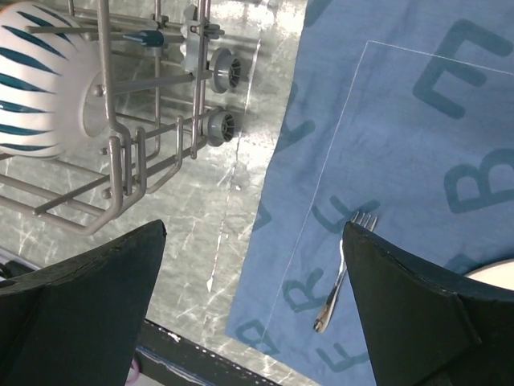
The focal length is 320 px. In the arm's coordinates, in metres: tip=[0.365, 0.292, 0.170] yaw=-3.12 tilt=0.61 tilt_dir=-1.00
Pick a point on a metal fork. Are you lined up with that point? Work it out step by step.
Metal fork: at (325, 314)
Going straight down, the gripper lands at: (315, 156)
Gap right in the image ≈ 0.020 m
Gap up in the image ≈ -0.174 m
Image right, in the arm's axes = (cos(yaw), sin(yaw)) = (cos(-3.12), sin(-3.12)) = (-1.000, -0.022)
Image up, in the arm's axes = (-sin(yaw), cos(yaw)) = (0.022, -1.000)
Move = gap right × image right + gap up × image up = 0.020 × (-1.000, -0.022) + (-0.174) × (0.022, -1.000) = (-0.024, 0.174) m
Goal = tip + move = (0.365, 0.292) + (-0.024, 0.174) = (0.341, 0.466) m
Length of the move = √((-0.024)² + 0.174²) = 0.176 m
Lined up (within 0.02 m)? 0.176 ≥ 0.02, so no
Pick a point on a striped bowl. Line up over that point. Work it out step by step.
Striped bowl: at (50, 110)
Going straight down, the gripper lands at: (315, 156)
Gap right in the image ≈ -0.153 m
Gap up in the image ≈ 0.046 m
Image right, in the arm's axes = (cos(yaw), sin(yaw)) = (cos(-3.12), sin(-3.12)) = (-1.000, -0.022)
Image up, in the arm's axes = (-sin(yaw), cos(yaw)) = (0.022, -1.000)
Move = gap right × image right + gap up × image up = -0.153 × (-1.000, -0.022) + 0.046 × (0.022, -1.000) = (0.154, -0.043) m
Goal = tip + move = (0.365, 0.292) + (0.154, -0.043) = (0.519, 0.249) m
Length of the move = √(0.154² + (-0.043)²) = 0.160 m
Already lined up (within 0.02 m)? 0.160 ≥ 0.02, so no
